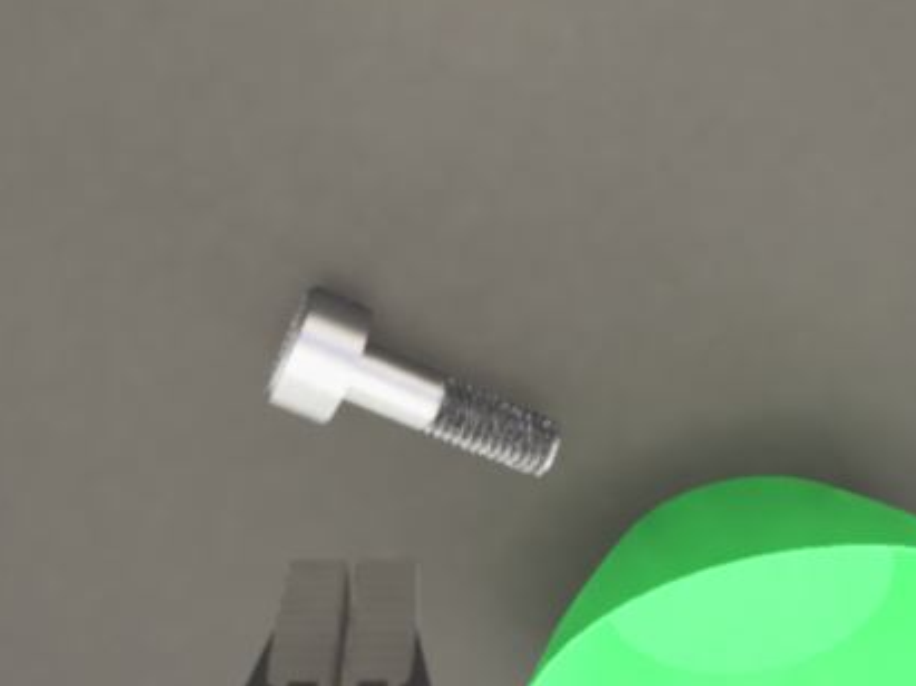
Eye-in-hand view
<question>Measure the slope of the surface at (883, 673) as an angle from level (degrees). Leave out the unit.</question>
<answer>58</answer>
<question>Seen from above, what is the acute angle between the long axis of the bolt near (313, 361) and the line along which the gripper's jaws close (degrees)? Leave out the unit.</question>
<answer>26</answer>
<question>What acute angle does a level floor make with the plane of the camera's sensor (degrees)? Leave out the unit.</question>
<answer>33</answer>
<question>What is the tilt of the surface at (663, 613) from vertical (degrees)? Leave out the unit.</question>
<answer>90</answer>
